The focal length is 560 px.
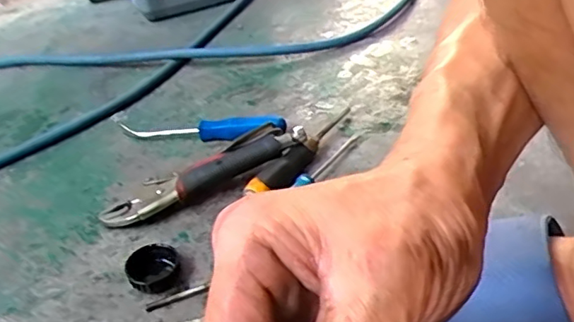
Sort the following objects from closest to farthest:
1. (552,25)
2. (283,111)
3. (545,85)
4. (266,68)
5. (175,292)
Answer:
1. (552,25)
2. (545,85)
3. (175,292)
4. (283,111)
5. (266,68)

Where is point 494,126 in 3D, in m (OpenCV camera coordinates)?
(0.089, -0.015, 0.242)

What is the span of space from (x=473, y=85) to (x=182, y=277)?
321mm

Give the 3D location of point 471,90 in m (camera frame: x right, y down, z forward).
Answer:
(0.079, -0.031, 0.243)

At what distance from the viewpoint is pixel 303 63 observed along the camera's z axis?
0.793 meters

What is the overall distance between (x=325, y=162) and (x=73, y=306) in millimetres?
277

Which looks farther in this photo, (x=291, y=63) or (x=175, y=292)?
(x=291, y=63)

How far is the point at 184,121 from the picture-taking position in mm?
696

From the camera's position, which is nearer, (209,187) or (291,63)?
(209,187)

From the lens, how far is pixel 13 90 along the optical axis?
0.788 meters

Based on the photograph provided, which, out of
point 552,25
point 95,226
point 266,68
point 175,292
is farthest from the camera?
point 266,68

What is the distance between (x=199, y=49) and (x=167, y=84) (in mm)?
87

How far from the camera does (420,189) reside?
183 millimetres

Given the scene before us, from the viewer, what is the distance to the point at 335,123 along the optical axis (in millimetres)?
648

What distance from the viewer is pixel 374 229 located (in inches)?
6.56

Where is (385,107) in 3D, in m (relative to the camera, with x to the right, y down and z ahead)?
(0.119, -0.064, 0.680)

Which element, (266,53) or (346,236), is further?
(266,53)

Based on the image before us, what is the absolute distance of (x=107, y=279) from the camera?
1.623ft

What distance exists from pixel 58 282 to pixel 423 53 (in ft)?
1.809

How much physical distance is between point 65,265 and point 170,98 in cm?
29.6

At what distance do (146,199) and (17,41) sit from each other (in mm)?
531

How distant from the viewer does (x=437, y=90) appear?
24.4 cm

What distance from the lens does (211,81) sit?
0.770m
